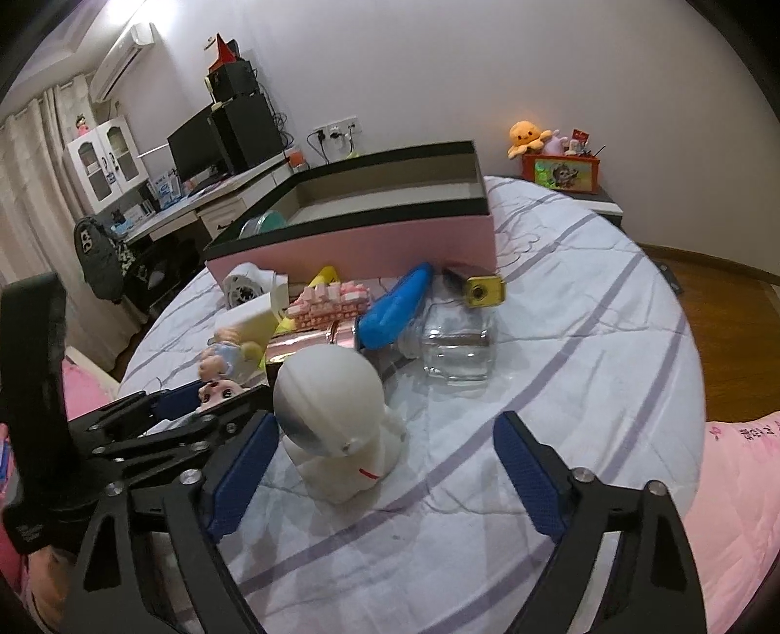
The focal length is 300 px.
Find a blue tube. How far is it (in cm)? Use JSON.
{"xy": [380, 326], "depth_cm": 14.2}
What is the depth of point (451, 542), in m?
0.097
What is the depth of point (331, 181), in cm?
40.7
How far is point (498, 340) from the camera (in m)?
0.164
